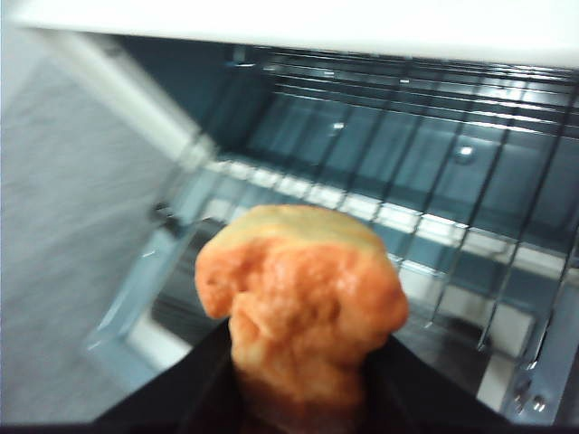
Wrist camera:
Q: Relative to the camera, is the surface at 310,87 nearer than the golden-orange bread @ 303,298? Reply YES or NO.
A: NO
Q: Farther one, the surface at 95,193 or the surface at 517,192?
A: The surface at 95,193
Q: Report the depth value at the surface at 103,330. Answer in cm.
A: 36.6 centimeters
